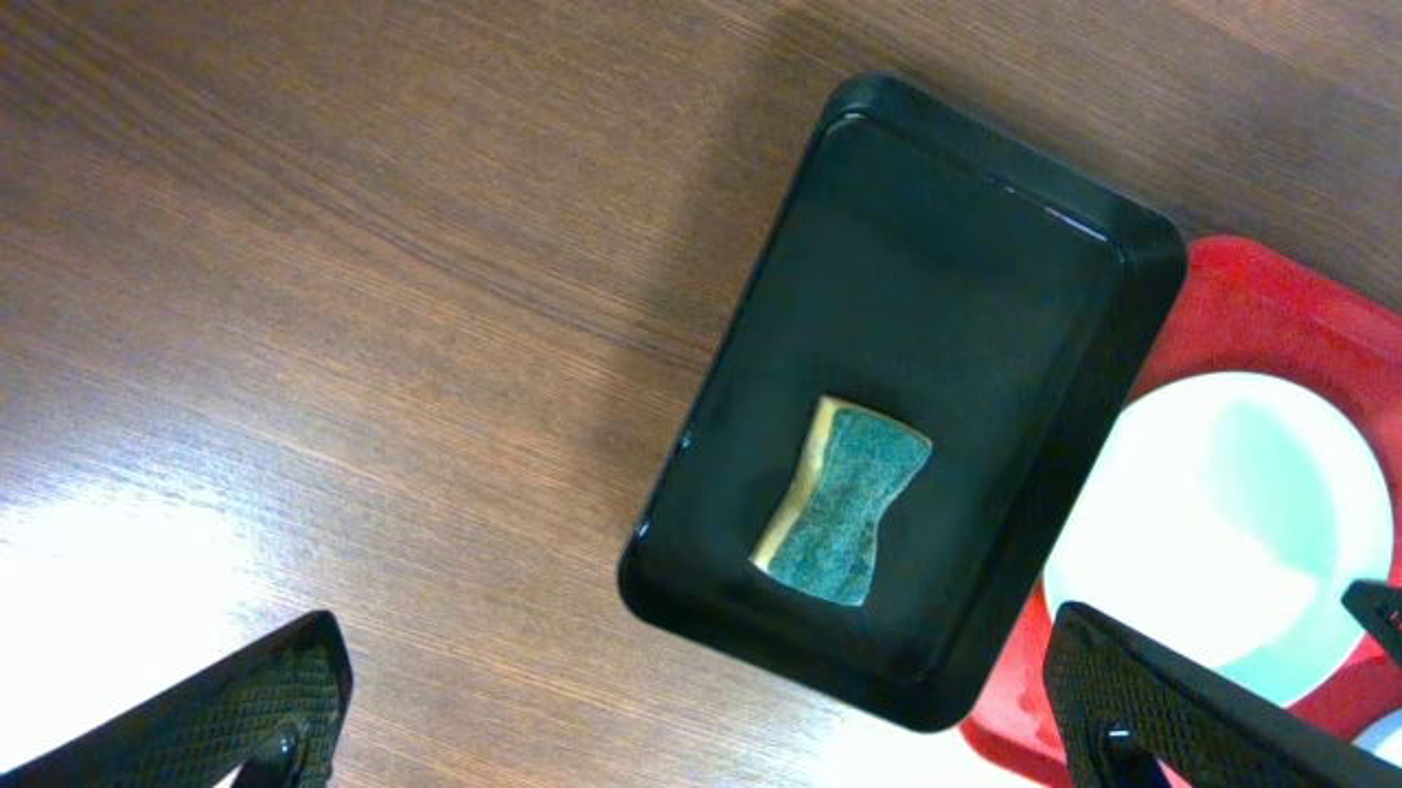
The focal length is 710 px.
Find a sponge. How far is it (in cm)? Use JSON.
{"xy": [864, 456], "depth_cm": 34.0}
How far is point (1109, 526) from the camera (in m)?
0.374
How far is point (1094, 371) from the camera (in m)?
0.356
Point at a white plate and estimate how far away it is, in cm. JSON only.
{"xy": [1230, 526], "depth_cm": 38.1}
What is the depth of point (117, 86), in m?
0.330
